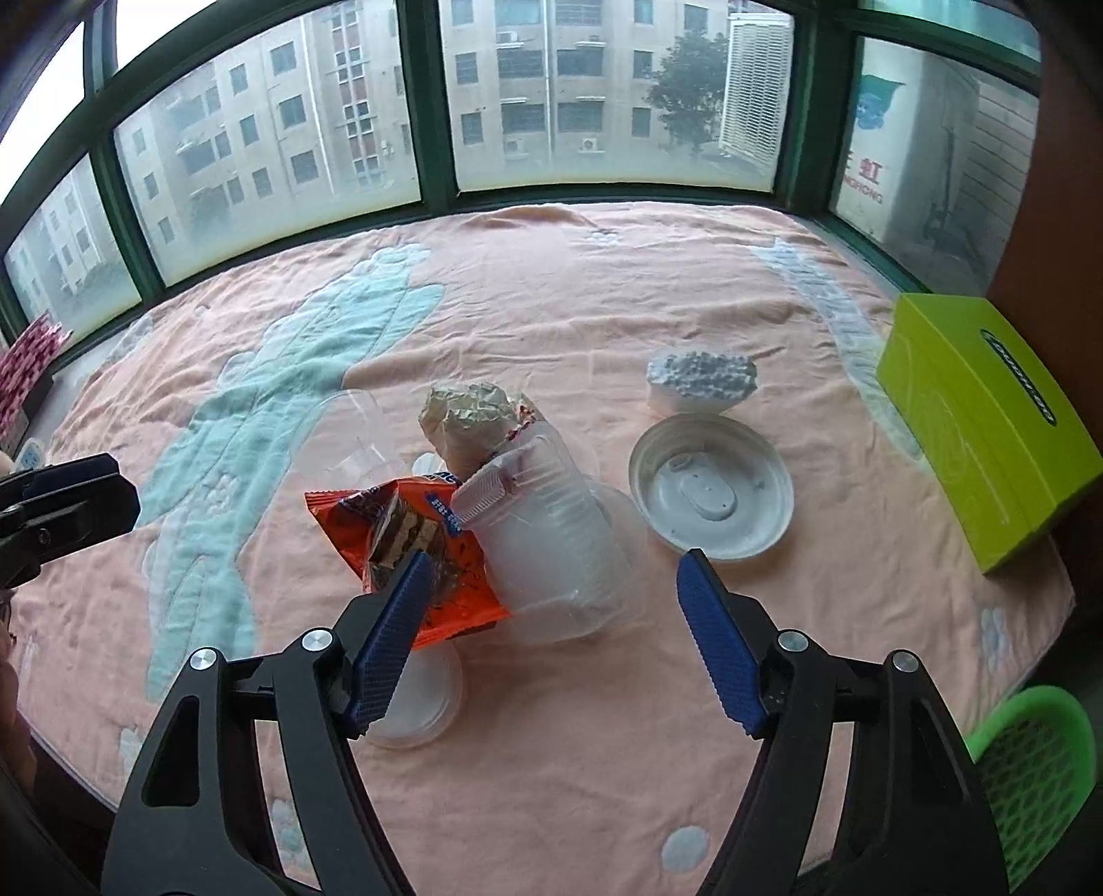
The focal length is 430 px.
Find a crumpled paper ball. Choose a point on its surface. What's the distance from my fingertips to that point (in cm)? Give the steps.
Where the fingertips would meet: at (558, 562), depth ≈ 12.9 cm
Crumpled paper ball: at (469, 418), depth ≈ 18.9 cm
Ahead = object depth - fingertip depth = 18.9 - 12.9 = 6.0 cm
Right of the fingertips ≈ -4.0 cm
Down from the fingertips ≈ -4.9 cm
Total distance = sqrt(ahead^2 + right^2 + down^2) = sqrt(6.0^2 + (-4.0)^2 + (-4.9)^2) = 8.7 cm
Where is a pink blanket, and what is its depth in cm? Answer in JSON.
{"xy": [621, 724], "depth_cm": 15.3}
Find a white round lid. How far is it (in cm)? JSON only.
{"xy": [711, 493], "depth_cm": 22.2}
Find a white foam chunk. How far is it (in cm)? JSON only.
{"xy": [700, 380], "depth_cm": 21.1}
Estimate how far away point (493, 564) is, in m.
0.168
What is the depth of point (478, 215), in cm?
50.1
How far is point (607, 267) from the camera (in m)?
0.409
